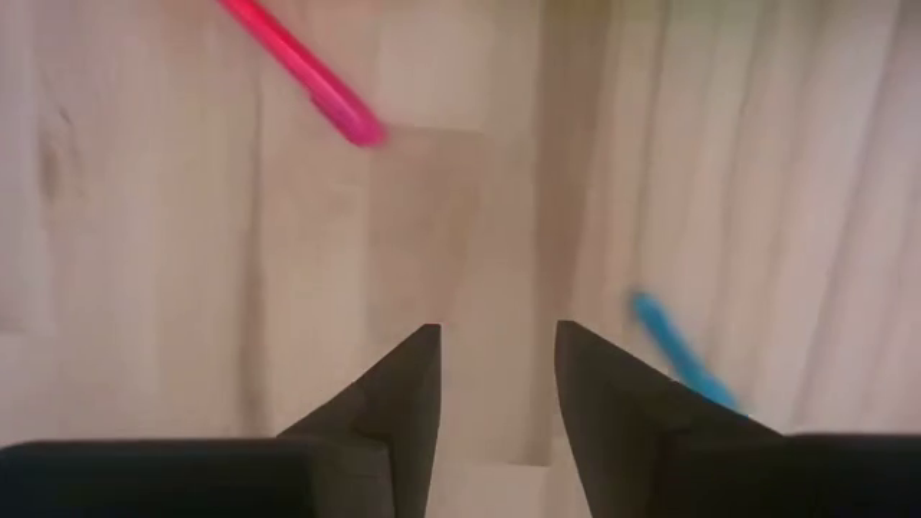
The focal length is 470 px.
(1) Quick check: fingertips to the blue marker at <677, 353>, along the approach axis, how far? A rough figure will do. Tell me briefly.
Solution: 89 millimeters ahead.
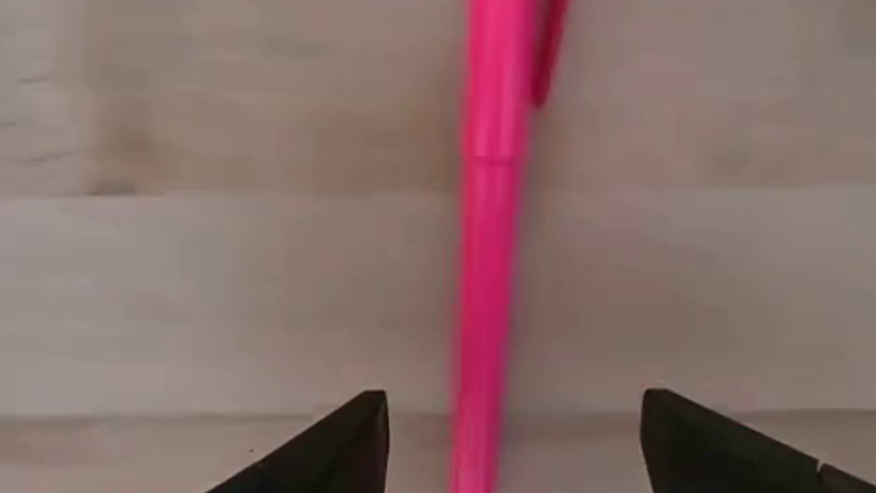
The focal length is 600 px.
(2) Quick check: fingertips to the pink marker at <493, 240>, along the approach axis, how far? A rough figure will do. Tell me briefly.
Solution: 13 millimeters ahead.
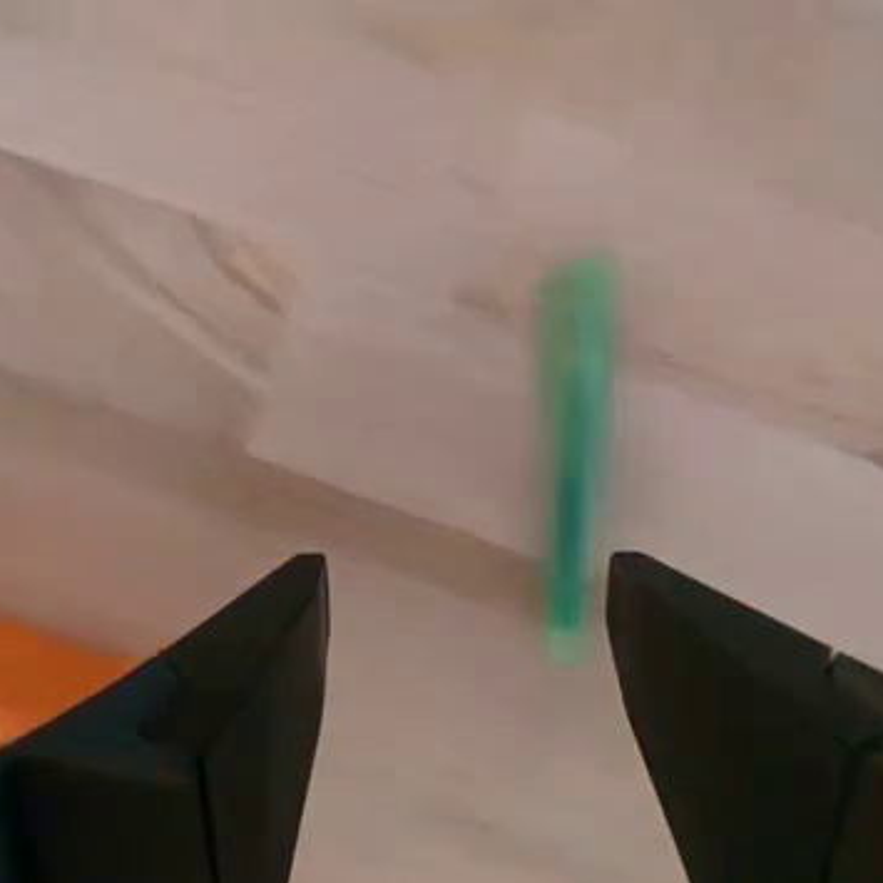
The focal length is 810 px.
(3) Quick check: fingertips to the green marker at <575, 448>, along the approach axis, how far? A rough figure will do. Tell me briefly.
Solution: 73 millimeters ahead.
